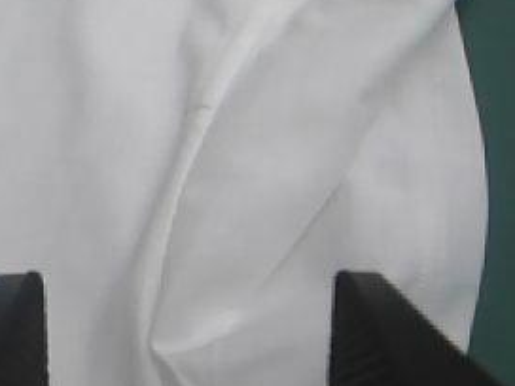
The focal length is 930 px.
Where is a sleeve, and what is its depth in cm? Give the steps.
Location: (337, 157)
Edges: (187, 172), (482, 235)
Span in the image = √((482 − 187)² + (235 − 172)²) = 302 px
True span ≈ 9.0 cm
Distance from the camera = focal length × true span / span in the image = 930 × 9.0 / 302 = 27.7 cm
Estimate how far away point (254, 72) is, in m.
0.31
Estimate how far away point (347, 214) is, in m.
0.28
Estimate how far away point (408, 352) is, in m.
0.10
